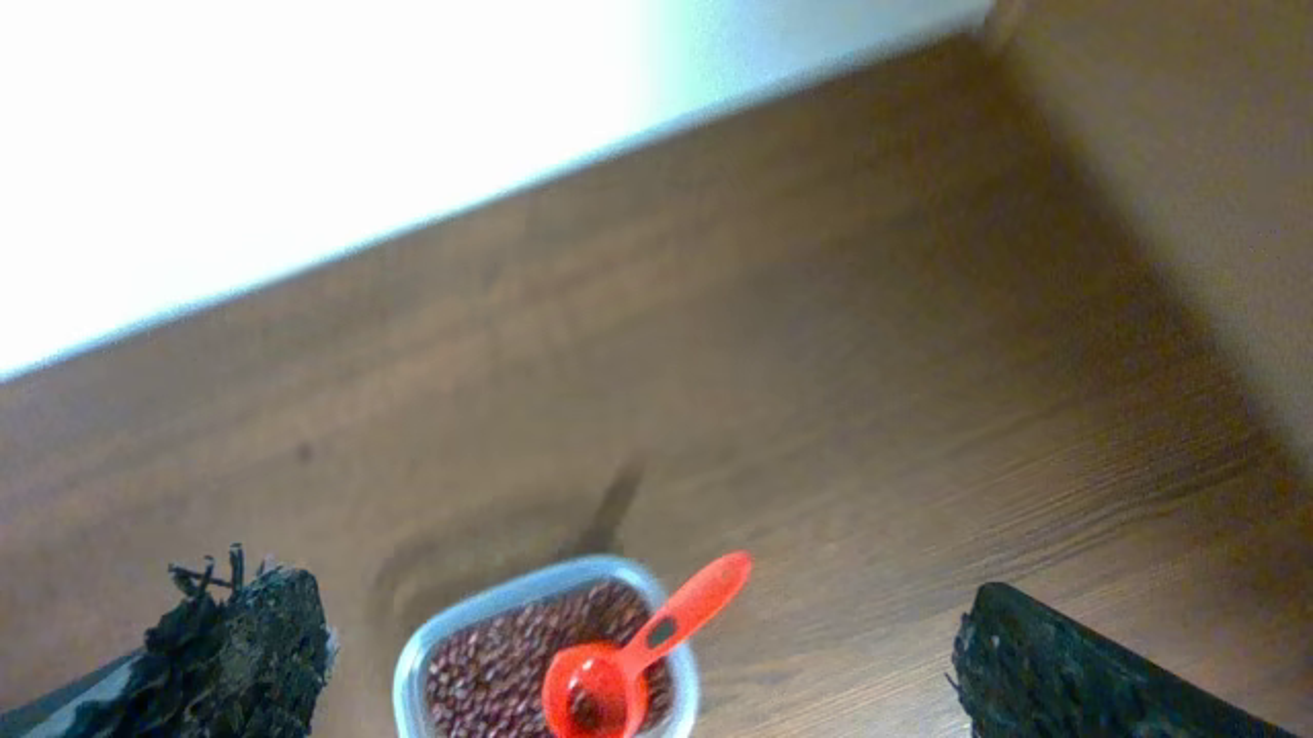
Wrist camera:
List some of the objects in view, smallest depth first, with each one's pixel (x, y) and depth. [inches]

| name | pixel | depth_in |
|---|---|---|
| clear plastic container | [639, 581] | 14.7 |
| red measuring spoon | [595, 689] | 15.0 |

